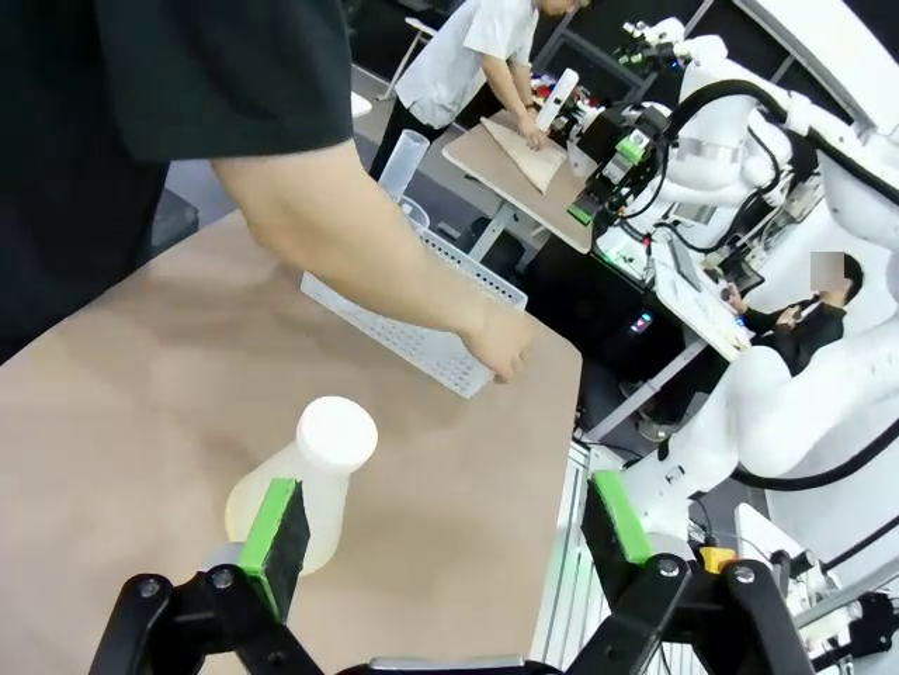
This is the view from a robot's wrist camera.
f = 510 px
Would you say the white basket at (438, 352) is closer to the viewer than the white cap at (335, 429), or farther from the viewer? farther
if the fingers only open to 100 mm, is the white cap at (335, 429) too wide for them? No
